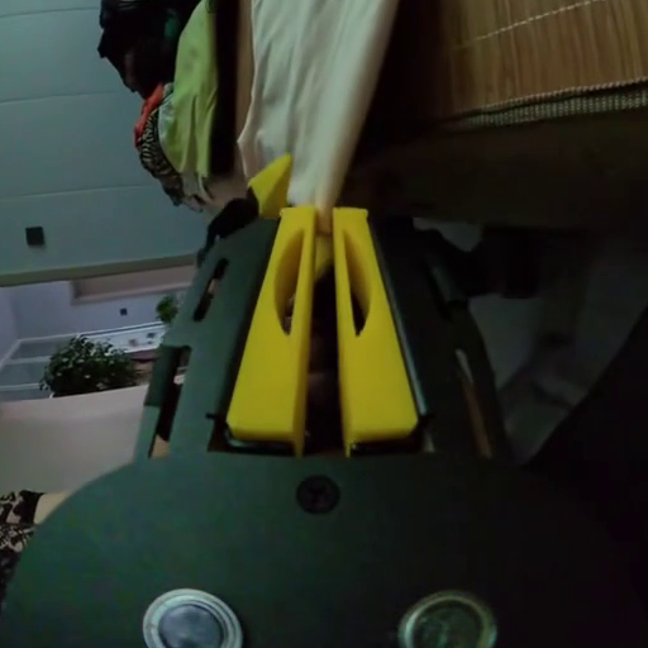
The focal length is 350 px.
Which is closest to the camera between the spot at (60,186) and the spot at (281,76)?
=> spot at (281,76)
Is the camera more than 500 millimeters away from the spot at (155,123)?
=> Yes
Could you check if the spot at (58,47) is closer to the camera than 3000 millimeters?
=> Yes
From where this photo was taken, how far away is the spot at (567,205)? Answer in mm. A rough figure will do.
=> 158
Estimate the true distance between the spot at (58,47) and the spot at (195,152). Answer in mm. A rough figure will do.
=> 1838
distance the spot at (60,186) and the spot at (155,123)
Answer in mm. A rough figure will do.
=> 1255
Report the depth value at the spot at (53,142). Answer in mm. A rough figure will do.
=> 1456
i need the depth for the spot at (195,152)
Answer in mm. A rough figure will do.
=> 656
